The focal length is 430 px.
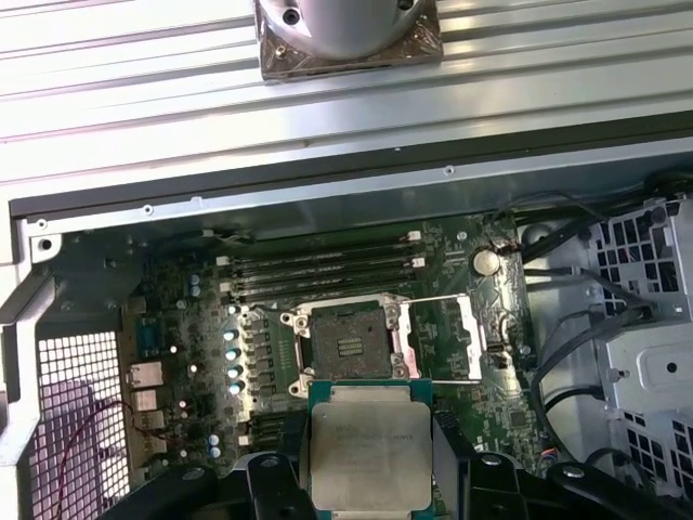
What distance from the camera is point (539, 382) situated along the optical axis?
0.314m

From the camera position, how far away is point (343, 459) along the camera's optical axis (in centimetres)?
15.3

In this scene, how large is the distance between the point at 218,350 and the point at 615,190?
332mm

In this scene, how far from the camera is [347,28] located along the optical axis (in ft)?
1.087

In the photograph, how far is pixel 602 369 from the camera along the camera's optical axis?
260mm

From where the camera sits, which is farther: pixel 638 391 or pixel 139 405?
pixel 139 405

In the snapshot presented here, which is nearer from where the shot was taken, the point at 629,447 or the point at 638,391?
the point at 638,391

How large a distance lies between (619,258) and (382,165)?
224 millimetres

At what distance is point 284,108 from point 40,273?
239mm

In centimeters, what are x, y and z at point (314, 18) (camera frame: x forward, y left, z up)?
(32.9, 2.3, 18.9)

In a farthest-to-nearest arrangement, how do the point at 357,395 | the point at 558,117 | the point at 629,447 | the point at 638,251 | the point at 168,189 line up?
the point at 558,117, the point at 629,447, the point at 638,251, the point at 168,189, the point at 357,395

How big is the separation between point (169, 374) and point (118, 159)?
0.191 m

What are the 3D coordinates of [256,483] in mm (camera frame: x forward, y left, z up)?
(101, 21, -52)

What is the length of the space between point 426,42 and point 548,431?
1.073 feet

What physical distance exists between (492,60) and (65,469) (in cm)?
42.7

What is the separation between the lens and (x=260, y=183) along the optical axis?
0.195 m

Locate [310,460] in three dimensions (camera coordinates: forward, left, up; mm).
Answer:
(153, 12, -70)

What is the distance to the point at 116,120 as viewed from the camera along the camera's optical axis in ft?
1.224

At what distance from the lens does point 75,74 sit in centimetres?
37.5

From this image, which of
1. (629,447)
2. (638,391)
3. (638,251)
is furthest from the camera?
(629,447)

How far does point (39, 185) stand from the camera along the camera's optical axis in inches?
14.39

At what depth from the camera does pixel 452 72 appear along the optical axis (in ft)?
1.215

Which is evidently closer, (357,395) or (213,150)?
(357,395)
